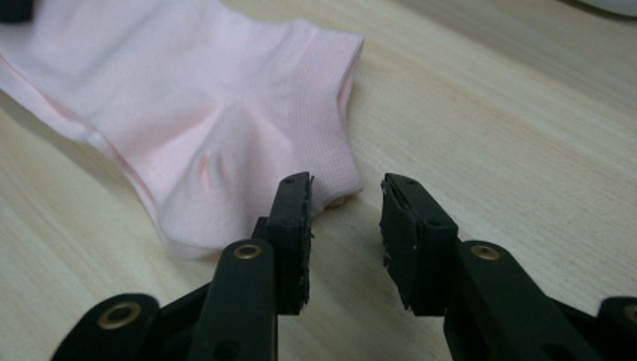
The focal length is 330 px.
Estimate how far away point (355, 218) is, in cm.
11.4
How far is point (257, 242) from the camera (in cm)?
7.1
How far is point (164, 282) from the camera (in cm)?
10.9
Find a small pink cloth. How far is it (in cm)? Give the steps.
Location: (202, 92)
Opposite edges: (53, 128), (344, 128)
Span in the image = 344 − 53 = 291 px
Real span ≈ 10.2 cm
Depth = focal length × real span ÷ span in the image = 330 × 10.2 ÷ 291 = 11.6 cm
